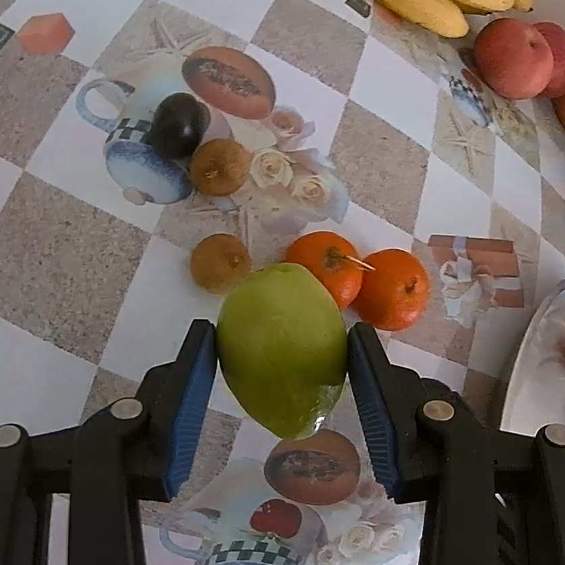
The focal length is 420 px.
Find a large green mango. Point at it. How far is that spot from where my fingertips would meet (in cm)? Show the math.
Where the fingertips would meet: at (276, 329), depth ≈ 13.1 cm
Large green mango: at (282, 347), depth ≈ 10.4 cm
Ahead = object depth - fingertip depth = 10.4 - 13.1 = -2.7 cm
Right of the fingertips ≈ 0.2 cm
Down from the fingertips ≈ -0.2 cm
Total distance = √(ahead² + right² + down²) = √((-2.7)² + 0.2² + (-0.2)²) = 2.7 cm
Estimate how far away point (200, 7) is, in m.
0.21
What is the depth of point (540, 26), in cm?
32.4
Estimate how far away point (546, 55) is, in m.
0.28
